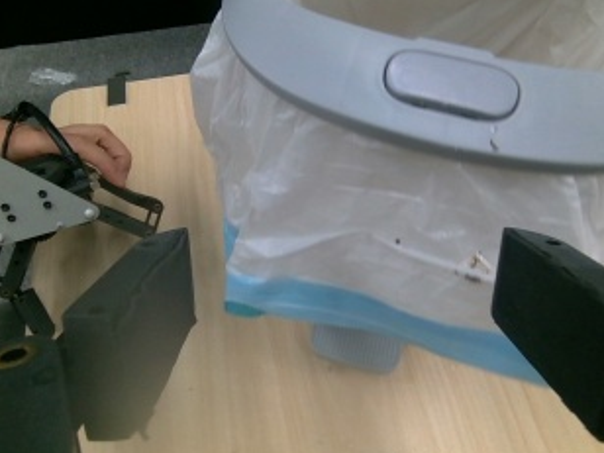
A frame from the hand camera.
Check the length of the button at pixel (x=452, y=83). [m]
0.040
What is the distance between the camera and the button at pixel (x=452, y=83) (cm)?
13.2
